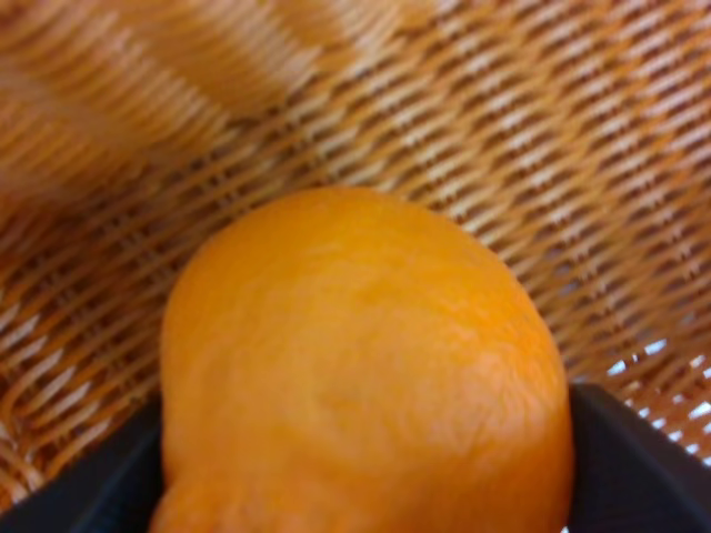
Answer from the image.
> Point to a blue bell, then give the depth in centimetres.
not in this picture
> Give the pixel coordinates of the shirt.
can't see any shirt
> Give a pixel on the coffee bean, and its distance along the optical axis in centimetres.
can't see any coffee bean
